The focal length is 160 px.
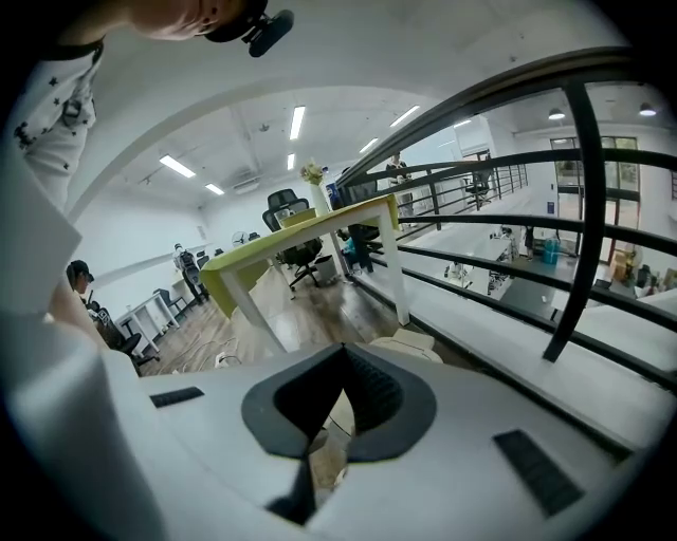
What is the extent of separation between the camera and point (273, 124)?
301.2cm

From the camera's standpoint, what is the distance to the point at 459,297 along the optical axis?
0.83m

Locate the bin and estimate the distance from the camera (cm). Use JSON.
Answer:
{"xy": [418, 343], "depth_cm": 35.0}

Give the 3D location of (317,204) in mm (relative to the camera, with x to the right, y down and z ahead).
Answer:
(-145, -359, 885)

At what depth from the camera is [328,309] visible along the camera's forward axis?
1.40 metres

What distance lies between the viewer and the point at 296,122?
8.363 ft

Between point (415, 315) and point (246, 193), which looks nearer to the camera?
point (415, 315)

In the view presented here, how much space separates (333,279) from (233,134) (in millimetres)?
4183

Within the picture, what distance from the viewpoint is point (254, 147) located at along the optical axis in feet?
11.77

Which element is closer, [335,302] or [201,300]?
[335,302]

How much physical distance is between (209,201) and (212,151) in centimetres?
251.7

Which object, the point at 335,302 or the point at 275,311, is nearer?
the point at 335,302

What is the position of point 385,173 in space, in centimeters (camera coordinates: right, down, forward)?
(43.4, -94.2, 146.5)

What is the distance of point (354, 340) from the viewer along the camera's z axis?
0.95 meters

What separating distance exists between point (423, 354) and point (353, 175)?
3.859 ft

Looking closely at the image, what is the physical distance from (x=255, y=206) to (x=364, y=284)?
5.53m

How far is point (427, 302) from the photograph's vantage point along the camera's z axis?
0.91 metres

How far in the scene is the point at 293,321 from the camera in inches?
54.09
